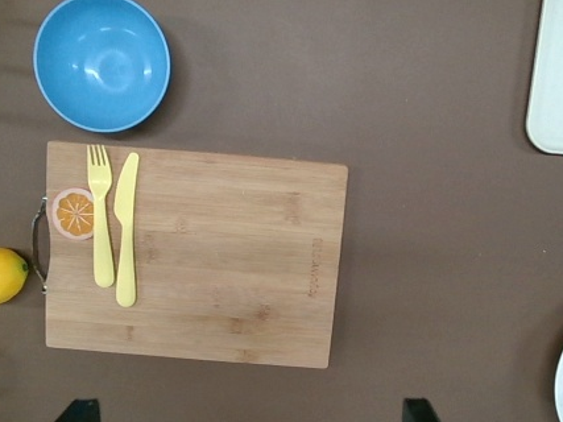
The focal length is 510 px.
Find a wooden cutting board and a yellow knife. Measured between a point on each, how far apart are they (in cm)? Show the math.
Wooden cutting board: pixel (237, 234), depth ≈ 56.8 cm
Yellow knife: pixel (127, 185), depth ≈ 55.6 cm
Gap in the image plane ≈ 13.1 cm
Depth gap = 56.8 - 55.6 = 1.2 cm
Distance = √(gap in the image plane² + depth gap²) = √(13.1² + 1.2²) = 13.2 cm
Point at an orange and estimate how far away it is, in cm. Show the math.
Position in the image: (74, 203)
Edge pixels: (72, 187), (72, 239)
Span in pixels = 239 - 187 = 52 px
True span ≈ 5.7 cm
Depth = focal length · true span / span in pixels = 510 · 5.7 / 52 = 55.9 cm
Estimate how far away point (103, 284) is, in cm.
57.2
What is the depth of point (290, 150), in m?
0.569
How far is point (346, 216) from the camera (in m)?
0.582
